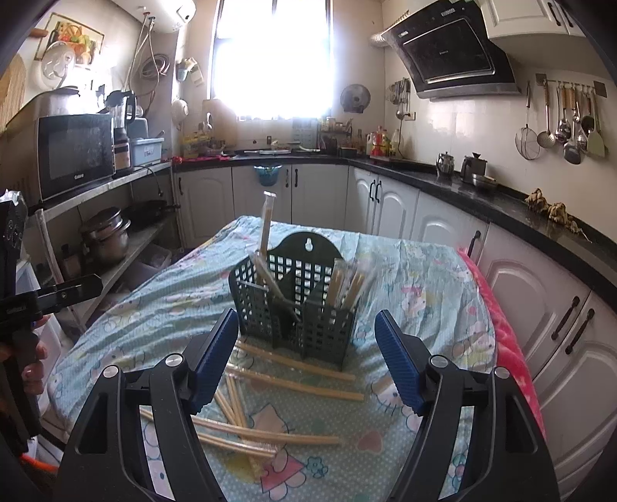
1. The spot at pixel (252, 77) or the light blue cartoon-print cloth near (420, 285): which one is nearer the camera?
the light blue cartoon-print cloth near (420, 285)
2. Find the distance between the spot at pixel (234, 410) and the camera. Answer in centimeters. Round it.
23 centimeters
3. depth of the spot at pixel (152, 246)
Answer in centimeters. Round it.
121 centimeters
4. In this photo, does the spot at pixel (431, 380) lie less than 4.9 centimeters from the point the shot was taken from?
no
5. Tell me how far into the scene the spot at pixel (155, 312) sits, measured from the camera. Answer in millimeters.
378 millimeters
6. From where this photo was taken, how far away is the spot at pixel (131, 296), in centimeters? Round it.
41 centimeters
